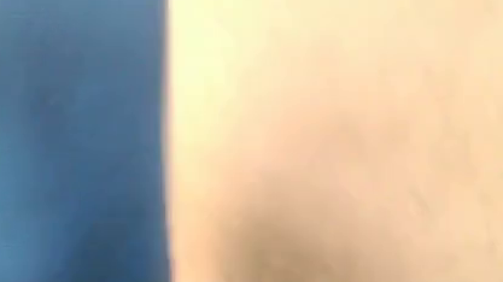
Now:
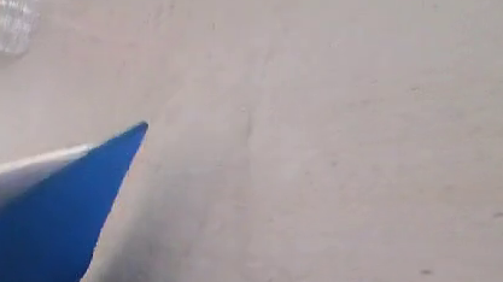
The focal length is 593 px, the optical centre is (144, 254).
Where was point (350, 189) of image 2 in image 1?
out of view
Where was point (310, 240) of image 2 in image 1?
out of view
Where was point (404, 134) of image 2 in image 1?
out of view
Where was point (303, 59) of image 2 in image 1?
out of view
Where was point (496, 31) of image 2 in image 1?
out of view
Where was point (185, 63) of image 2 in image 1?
out of view
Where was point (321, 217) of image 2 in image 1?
out of view
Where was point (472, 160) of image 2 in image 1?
out of view
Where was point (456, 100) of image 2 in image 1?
out of view
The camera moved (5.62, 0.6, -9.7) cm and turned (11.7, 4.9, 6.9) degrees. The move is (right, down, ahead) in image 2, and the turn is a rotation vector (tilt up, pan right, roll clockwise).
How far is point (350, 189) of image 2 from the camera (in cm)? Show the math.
In image 1: out of view, so can't triangulate
Estimated depth ≈ 17.9 cm
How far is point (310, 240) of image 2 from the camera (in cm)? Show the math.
In image 1: out of view, so can't triangulate
Estimated depth ≈ 19.1 cm
